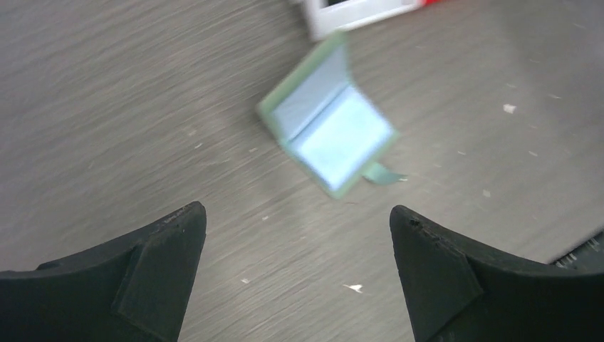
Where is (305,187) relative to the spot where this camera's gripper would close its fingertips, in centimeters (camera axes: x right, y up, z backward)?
(0.7, 0.3, -18.1)

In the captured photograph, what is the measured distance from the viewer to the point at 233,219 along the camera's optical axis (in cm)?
32.0

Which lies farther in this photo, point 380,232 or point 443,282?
point 380,232

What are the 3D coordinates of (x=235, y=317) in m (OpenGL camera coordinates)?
(-0.069, -0.151, -0.320)

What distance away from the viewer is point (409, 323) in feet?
1.137

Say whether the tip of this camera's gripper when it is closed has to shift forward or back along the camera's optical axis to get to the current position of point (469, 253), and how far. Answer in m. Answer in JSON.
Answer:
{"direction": "back", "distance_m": 0.066}

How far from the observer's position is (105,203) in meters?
0.303

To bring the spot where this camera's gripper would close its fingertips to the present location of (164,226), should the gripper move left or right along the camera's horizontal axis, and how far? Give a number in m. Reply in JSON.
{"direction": "left", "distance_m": 0.047}

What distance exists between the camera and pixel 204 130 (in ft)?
1.037

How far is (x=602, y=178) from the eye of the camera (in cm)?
38.2

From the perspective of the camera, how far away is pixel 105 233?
11.94 inches

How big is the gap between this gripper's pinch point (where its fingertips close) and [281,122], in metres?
0.163

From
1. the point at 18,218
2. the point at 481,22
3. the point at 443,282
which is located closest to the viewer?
the point at 443,282

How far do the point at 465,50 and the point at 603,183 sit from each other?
24.5 centimetres

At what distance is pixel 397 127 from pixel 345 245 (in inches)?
5.66

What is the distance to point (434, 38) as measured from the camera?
0.351m

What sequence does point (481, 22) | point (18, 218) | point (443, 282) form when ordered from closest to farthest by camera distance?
point (443, 282), point (18, 218), point (481, 22)

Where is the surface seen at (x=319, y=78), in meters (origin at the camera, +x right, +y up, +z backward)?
(0.017, 0.090, -0.291)

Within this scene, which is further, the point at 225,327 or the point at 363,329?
the point at 363,329

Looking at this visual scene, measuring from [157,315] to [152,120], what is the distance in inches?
10.02

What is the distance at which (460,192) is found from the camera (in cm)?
35.5

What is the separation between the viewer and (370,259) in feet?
1.117

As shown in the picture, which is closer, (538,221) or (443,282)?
(443,282)

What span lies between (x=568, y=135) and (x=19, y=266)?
2.038 feet

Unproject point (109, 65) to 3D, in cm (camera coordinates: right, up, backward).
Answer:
(-19.1, 10.7, -30.3)

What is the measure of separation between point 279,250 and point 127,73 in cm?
23.7
